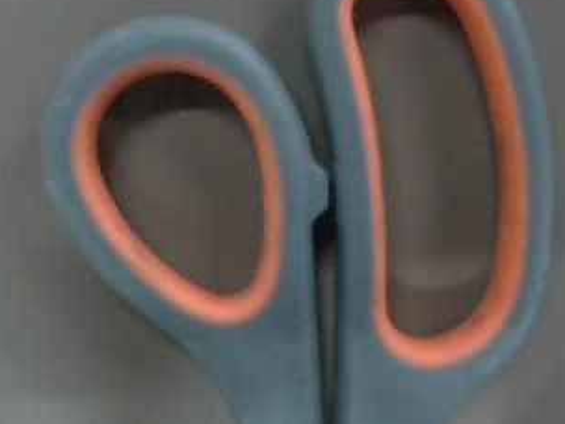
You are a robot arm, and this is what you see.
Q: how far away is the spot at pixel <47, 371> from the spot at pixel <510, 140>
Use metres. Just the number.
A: 0.087
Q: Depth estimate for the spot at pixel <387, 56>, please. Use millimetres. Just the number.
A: 142
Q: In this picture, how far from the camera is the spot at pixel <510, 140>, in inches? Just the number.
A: 5.6
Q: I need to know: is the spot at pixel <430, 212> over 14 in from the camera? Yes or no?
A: No.
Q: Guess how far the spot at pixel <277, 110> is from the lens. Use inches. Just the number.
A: 5.4
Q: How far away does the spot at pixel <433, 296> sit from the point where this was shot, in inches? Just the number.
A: 5.8
